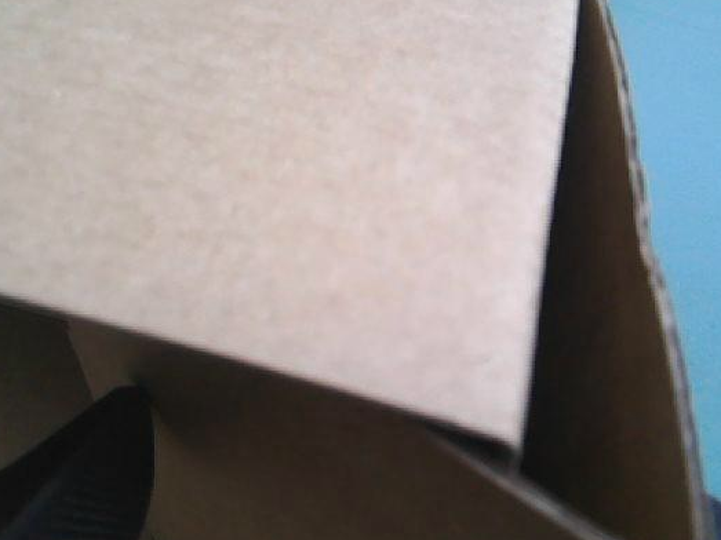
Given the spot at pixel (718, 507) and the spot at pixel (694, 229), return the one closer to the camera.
Should be the spot at pixel (718, 507).
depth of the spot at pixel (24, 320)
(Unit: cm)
About 27.9 centimetres from the camera.
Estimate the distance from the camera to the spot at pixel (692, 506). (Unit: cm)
The depth is 8.2 centimetres.
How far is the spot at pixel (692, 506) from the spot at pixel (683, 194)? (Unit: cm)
approx 28.2 centimetres
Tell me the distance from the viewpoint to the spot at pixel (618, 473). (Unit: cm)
9.7 centimetres from the camera.
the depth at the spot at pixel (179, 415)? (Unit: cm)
Its depth is about 12.2 centimetres.
